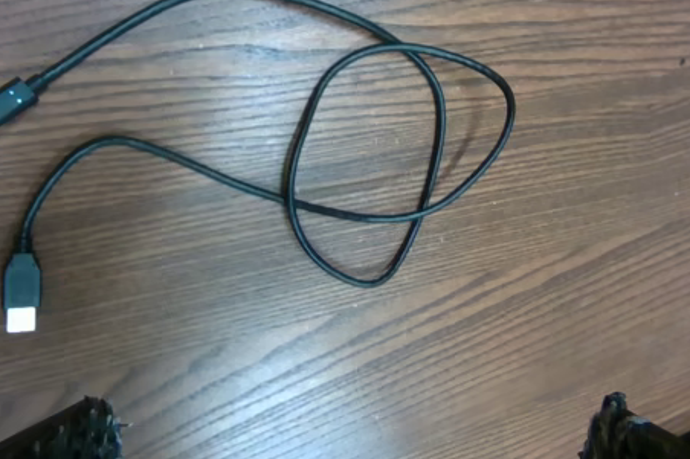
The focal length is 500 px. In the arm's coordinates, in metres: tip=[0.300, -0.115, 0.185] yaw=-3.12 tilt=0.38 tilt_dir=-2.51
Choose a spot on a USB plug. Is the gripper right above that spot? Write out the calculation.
USB plug: pixel (23, 273)
Where the gripper would land: (246, 232)
Error right in the picture ≈ -0.107 m
Error up in the picture ≈ -0.013 m
Picture right, in the arm's axes = (cos(yaw), sin(yaw)) = (cos(-3.12), sin(-3.12)) = (-1.000, -0.022)
Picture up, in the arm's axes = (-sin(yaw), cos(yaw)) = (0.022, -1.000)
Move = error right · picture right + error up · picture up = -0.107 · (-1.000, -0.022) + (-0.013) · (0.022, -1.000) = (0.107, 0.015) m
Target = tip + move = (0.300, -0.115) + (0.107, 0.015) = (0.407, -0.100) m
Distance to move = √(0.107² + 0.015²) = 0.108 m
Lined up (within 0.02 m)? 0.108 ≥ 0.02, so no
